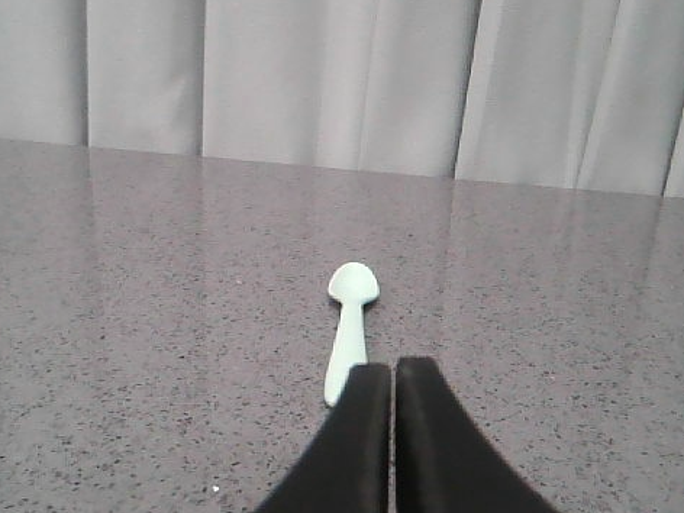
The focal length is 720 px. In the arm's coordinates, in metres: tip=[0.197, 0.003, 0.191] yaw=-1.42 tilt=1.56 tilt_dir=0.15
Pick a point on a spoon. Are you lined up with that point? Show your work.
Spoon: at (348, 328)
Where the gripper would land, going straight down: below the picture
Gap right in the picture ~ -0.001 m
Gap up in the picture ~ 0.255 m
Picture right, in the arm's axes = (cos(yaw), sin(yaw)) = (cos(-1.42), sin(-1.42)) = (0.150, -0.989)
Picture up, in the arm's axes = (-sin(yaw), cos(yaw)) = (0.989, 0.150)
Move = gap right * picture right + gap up * picture up = -0.001 * (0.150, -0.989) + 0.255 * (0.989, 0.150) = (0.252, 0.039) m
New position = tip + move = (0.197, 0.003) + (0.252, 0.039) = (0.449, 0.042) m
Distance to move = sqrt(0.252**2 + 0.039**2) = 0.255 m
Lined up (within 0.02 m)? 0.255 >= 0.02, so no
